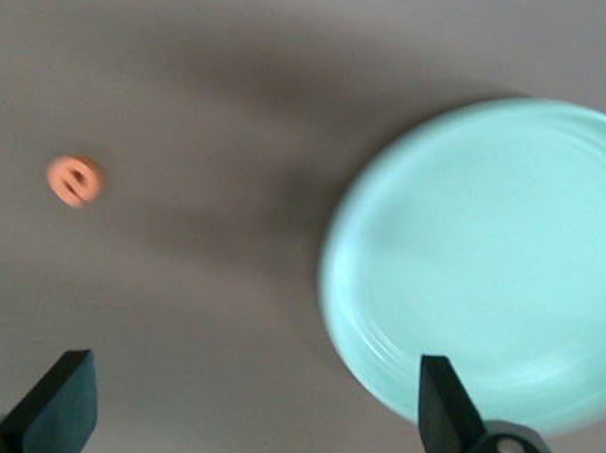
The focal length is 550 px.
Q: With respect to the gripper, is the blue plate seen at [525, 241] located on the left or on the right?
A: right
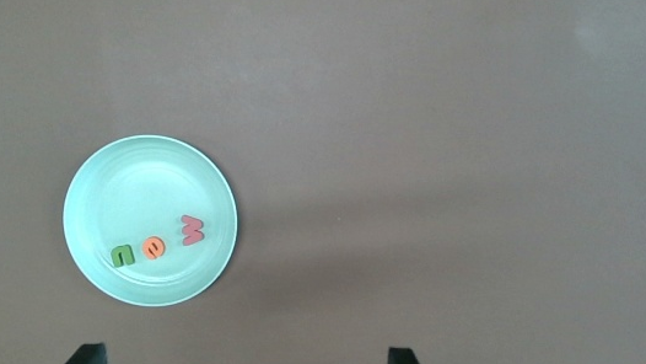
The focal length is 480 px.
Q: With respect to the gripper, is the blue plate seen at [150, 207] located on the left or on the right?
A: left
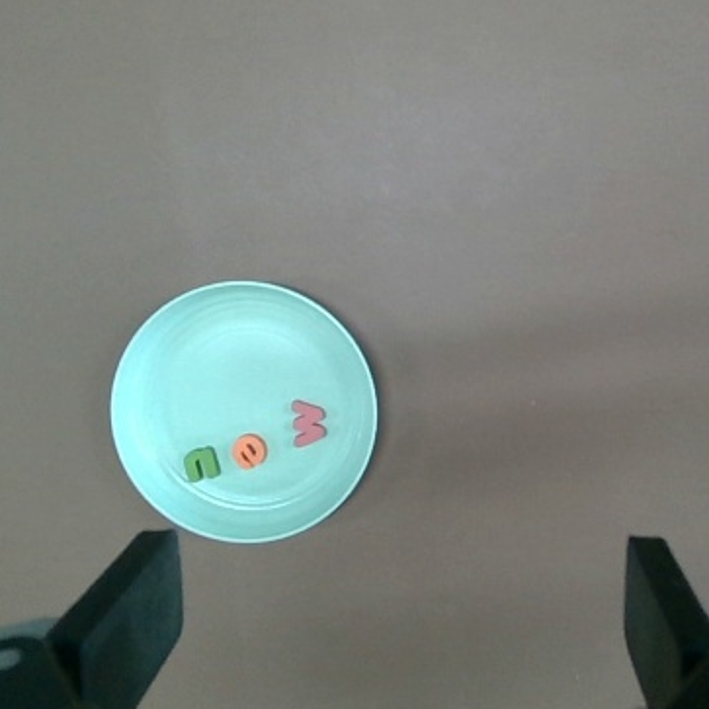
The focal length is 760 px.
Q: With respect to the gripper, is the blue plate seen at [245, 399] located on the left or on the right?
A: left
